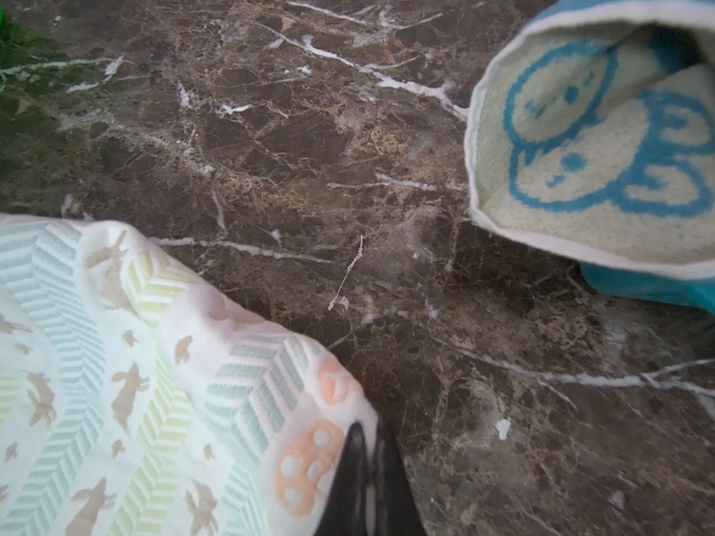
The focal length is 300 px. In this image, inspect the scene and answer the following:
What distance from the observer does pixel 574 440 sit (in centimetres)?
17.3

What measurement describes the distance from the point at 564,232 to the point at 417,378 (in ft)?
0.391

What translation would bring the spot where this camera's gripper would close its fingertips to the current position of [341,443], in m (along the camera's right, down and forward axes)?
(-0.008, 0.005, 0.008)

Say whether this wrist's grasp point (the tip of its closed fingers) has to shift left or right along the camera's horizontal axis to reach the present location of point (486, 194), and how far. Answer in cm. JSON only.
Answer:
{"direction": "right", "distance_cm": 5.6}

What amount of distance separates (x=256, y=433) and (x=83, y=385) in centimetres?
15.0

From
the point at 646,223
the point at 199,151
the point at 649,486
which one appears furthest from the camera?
the point at 199,151

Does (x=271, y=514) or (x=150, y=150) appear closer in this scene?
(x=271, y=514)

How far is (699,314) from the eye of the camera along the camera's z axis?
0.183 m

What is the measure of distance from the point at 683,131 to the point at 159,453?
0.882ft

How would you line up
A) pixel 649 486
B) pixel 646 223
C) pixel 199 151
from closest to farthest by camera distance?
pixel 646 223 → pixel 649 486 → pixel 199 151

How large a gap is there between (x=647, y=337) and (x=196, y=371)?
0.830ft

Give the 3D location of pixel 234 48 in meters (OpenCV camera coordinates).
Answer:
(-0.112, -0.188, 0.279)

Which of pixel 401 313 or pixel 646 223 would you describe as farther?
pixel 401 313

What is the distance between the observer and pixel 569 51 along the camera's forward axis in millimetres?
111

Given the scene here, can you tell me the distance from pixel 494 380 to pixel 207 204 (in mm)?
238

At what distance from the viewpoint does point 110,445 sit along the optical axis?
7.17 inches

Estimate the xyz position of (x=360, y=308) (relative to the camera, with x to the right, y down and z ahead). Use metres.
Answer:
(0.003, 0.026, 0.206)

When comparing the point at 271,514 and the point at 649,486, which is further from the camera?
the point at 649,486

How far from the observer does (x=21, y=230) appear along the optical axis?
15.6 centimetres

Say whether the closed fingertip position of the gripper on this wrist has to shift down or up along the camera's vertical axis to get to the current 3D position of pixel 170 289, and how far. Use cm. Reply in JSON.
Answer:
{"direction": "up", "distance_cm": 4.2}

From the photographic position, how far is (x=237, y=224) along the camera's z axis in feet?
0.760

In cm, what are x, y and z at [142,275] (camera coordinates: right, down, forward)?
(-9.5, 0.3, 13.7)

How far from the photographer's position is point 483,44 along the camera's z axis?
252mm

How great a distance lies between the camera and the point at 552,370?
0.183 meters

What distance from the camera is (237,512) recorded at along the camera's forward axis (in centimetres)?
15.6

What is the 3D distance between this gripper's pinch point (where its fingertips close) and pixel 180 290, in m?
0.097

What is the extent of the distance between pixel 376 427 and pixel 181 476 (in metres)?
0.146
